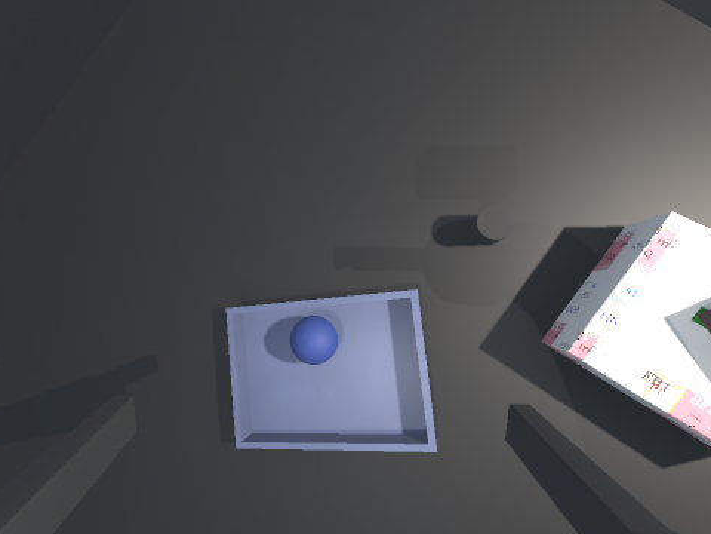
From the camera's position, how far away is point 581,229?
319mm

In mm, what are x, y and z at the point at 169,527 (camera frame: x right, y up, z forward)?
(-194, -269, 358)

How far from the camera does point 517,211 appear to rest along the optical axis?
0.33 m

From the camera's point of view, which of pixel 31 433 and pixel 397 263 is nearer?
pixel 397 263

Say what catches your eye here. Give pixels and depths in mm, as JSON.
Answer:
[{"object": "ball", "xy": [313, 340], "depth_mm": 301}, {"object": "box", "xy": [667, 335], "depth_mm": 254}, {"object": "tray", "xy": [338, 390], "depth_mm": 337}]

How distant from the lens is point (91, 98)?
1.348 ft

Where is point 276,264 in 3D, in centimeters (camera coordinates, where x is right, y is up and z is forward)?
(-8.1, 0.2, 35.8)

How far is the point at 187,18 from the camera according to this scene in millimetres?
395

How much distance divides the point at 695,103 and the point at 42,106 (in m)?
1.69

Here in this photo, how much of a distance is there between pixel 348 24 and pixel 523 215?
0.25 m

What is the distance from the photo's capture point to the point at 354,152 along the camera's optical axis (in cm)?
35.3

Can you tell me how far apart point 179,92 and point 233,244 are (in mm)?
187

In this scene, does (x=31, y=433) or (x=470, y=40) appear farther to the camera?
(x=31, y=433)

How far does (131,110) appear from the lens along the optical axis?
40.0cm

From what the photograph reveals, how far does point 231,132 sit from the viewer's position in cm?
37.6

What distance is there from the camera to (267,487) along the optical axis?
1.131ft

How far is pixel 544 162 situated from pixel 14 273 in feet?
1.97
